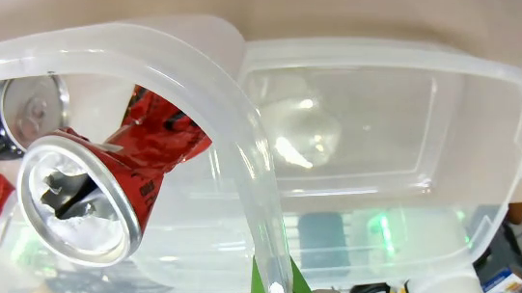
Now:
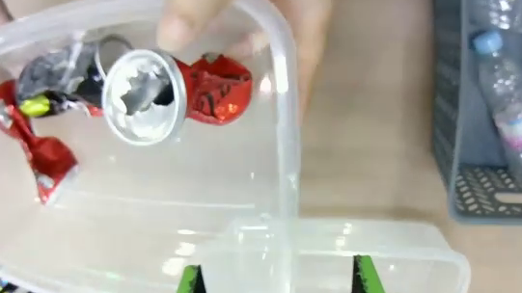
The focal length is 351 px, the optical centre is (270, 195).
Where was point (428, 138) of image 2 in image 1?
out of view
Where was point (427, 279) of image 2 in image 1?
[451, 138]
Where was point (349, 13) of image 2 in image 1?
out of view
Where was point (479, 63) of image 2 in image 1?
out of view
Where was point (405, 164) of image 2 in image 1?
out of view
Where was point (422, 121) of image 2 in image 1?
out of view
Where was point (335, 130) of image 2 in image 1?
out of view
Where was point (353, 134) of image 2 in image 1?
out of view
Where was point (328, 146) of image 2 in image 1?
out of view
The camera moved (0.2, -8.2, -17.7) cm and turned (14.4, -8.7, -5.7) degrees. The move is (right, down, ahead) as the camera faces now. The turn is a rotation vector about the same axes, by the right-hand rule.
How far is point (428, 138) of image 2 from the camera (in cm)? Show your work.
Match in image 1: out of view, so can't triangulate
Depth ≈ 38.1 cm
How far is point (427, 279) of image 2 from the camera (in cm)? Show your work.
Match in image 1: (451, 138)
Lens distortion: too large to triangulate
Depth ≈ 46.9 cm
